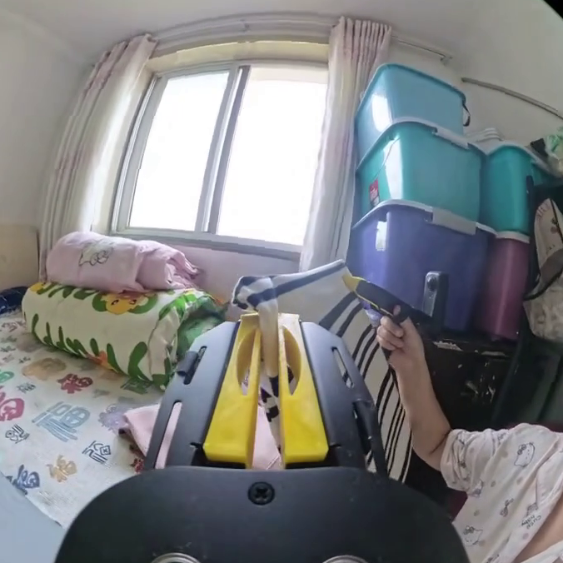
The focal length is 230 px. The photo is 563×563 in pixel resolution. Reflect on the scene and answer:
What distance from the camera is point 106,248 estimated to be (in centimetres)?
120.5

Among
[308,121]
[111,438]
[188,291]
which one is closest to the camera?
[111,438]

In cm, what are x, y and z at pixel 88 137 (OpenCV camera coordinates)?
(-193.0, -157.8, 165.8)

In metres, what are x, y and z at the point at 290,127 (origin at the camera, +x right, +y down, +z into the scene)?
(0.101, -1.506, 2.033)

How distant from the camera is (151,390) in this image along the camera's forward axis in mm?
991

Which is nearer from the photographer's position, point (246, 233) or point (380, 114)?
point (380, 114)

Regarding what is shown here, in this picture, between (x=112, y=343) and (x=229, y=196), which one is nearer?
(x=112, y=343)

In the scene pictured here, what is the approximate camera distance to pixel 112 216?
7.214ft

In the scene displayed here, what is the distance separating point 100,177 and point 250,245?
1797 mm

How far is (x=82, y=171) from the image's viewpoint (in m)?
1.709

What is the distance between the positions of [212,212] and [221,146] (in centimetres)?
67.7

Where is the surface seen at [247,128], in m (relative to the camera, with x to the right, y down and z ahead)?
(-0.310, -1.528, 2.067)

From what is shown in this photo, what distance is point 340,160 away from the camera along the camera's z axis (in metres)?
1.583

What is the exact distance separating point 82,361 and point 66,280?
601mm

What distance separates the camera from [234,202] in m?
2.158

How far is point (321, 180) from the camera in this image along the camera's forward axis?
1.598 m

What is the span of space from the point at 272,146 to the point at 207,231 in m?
1.036

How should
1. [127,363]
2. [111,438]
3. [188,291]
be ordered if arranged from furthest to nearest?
[188,291]
[127,363]
[111,438]

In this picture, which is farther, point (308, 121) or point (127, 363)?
point (308, 121)

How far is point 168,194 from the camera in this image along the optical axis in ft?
7.291

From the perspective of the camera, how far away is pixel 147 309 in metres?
1.084

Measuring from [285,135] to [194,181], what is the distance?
0.995 meters

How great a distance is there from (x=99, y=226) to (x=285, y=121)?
2.195 m
